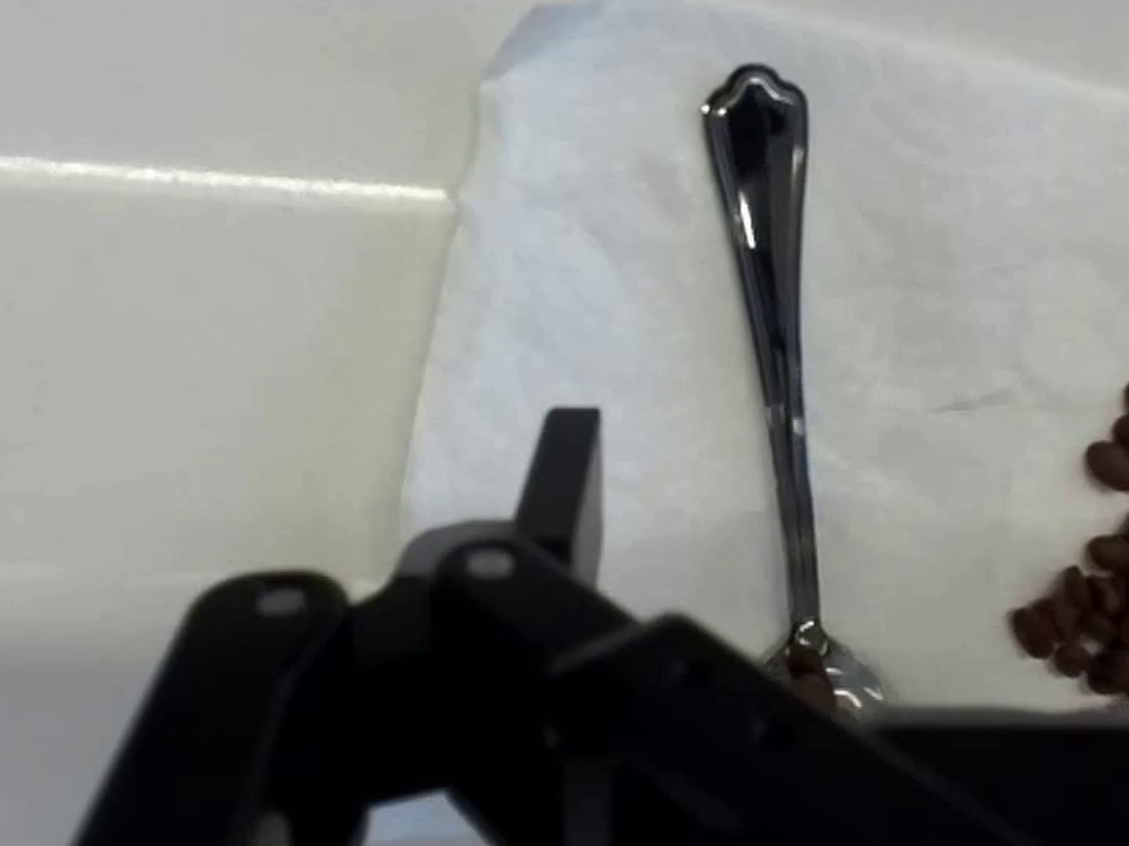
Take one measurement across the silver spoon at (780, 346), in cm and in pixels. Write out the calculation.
Physical span ≈ 12.5 cm
Edges: (743, 67), (825, 673)
Apparent span = √((825 - 743)² + (673 - 67)²) = 612 px
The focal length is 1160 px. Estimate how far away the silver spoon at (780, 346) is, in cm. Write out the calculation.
Distance = focal length × physical span / apparent span = 1160 × 12.5 / 612 = 23.7 cm
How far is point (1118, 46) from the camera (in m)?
0.22
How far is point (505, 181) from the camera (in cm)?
22.1
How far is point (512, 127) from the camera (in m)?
0.22
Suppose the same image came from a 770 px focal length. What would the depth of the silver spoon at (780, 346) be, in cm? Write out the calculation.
Distance = focal length × physical span / apparent span = 770 × 12.5 / 612 = 15.7 cm
